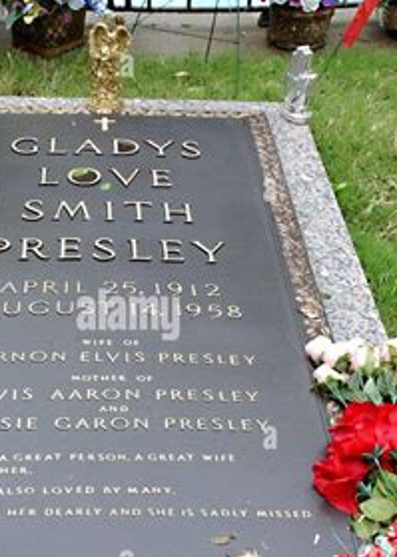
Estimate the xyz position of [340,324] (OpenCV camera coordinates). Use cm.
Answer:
(46, 15, 357)

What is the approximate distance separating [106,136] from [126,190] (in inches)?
16.7

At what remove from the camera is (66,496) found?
2825 mm

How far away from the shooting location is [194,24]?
677 cm

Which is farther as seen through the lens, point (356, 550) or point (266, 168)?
point (266, 168)

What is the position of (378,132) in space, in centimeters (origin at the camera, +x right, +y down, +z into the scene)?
(88, -71, 552)

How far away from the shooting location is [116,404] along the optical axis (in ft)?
10.4

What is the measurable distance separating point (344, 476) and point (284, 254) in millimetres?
1220

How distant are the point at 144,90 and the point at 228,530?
130 inches

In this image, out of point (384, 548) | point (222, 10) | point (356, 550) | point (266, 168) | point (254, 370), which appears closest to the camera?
point (384, 548)

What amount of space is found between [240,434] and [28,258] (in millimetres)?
1107

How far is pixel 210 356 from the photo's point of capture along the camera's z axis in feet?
11.1

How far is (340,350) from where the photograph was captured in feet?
10.8

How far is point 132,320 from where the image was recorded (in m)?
3.51

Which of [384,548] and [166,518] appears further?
[166,518]

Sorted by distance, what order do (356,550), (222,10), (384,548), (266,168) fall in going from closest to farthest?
(384,548) → (356,550) → (266,168) → (222,10)

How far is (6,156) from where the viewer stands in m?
4.35

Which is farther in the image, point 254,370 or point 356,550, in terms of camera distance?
point 254,370

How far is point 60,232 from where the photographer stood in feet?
12.9

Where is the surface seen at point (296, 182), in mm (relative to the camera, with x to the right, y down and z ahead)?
(383, -374, 4359)

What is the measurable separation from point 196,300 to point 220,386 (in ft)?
1.48

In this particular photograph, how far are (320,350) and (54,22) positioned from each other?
3293mm

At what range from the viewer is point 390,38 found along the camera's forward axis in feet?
21.8
